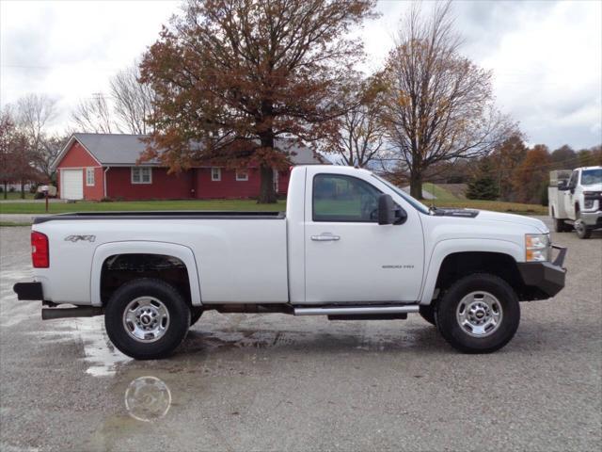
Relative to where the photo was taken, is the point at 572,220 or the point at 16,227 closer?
the point at 572,220

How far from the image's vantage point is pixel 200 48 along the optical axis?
3200 cm

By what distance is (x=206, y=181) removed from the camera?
1865 inches

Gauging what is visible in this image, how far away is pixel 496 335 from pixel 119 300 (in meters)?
3.93

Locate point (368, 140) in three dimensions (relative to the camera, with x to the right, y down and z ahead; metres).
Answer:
(4.07, -5.15, 37.16)

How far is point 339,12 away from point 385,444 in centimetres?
3114

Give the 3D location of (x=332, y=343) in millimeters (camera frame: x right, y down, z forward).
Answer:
(367, 1365, 7160)

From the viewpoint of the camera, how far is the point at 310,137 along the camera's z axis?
1265 inches

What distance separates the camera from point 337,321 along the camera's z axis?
830cm

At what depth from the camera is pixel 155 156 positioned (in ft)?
113

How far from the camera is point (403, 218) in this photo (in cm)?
640

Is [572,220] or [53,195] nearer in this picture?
[572,220]

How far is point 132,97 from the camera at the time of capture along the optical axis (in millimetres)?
68625

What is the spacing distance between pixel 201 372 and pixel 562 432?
3276 mm

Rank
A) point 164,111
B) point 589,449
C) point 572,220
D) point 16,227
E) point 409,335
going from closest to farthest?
1. point 589,449
2. point 409,335
3. point 572,220
4. point 16,227
5. point 164,111

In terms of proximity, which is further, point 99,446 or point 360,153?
point 360,153

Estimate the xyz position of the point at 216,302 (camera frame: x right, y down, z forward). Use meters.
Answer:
(-0.88, 0.80, 6.45)

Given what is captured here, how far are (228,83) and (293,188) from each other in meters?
25.0

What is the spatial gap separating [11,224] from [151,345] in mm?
19634

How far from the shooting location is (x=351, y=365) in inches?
244

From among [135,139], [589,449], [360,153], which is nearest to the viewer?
[589,449]

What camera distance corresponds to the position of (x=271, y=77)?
3042cm

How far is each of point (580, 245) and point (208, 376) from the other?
13502mm
